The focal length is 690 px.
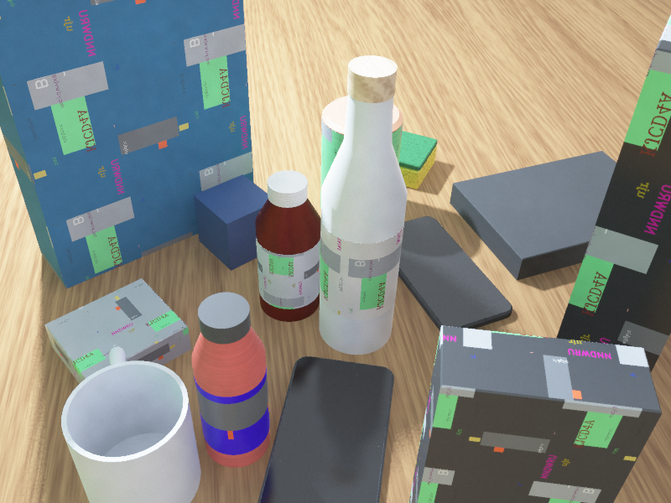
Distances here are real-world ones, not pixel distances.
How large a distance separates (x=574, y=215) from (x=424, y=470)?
15.01 inches

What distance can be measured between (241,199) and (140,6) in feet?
0.597

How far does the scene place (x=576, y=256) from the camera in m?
0.633

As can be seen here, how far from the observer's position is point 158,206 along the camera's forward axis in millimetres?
612

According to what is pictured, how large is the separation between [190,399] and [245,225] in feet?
0.534

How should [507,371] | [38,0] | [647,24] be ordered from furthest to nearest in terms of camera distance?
[647,24]
[38,0]
[507,371]

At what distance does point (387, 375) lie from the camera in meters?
0.524

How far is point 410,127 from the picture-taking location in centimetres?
82.4

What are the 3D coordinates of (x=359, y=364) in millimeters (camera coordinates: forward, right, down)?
(532, 18, 87)

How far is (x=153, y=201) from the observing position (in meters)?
0.605

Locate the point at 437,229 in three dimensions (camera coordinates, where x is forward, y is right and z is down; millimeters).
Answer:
(662, 97, -21)

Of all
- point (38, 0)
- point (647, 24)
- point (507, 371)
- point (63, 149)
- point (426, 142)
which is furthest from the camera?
point (647, 24)

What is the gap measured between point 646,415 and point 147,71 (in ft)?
1.383

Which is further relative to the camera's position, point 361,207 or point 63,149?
point 63,149

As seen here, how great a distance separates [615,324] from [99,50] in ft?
1.296

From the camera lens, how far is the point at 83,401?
42.8 centimetres

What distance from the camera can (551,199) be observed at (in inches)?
26.55

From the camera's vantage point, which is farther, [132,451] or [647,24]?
[647,24]

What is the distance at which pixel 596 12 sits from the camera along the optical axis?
44.07 inches

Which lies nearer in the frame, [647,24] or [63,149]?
[63,149]

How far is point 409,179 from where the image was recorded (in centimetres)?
71.9

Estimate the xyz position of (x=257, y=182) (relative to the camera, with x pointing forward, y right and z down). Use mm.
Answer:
(728, -82, -73)

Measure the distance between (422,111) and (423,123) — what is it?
3.1cm
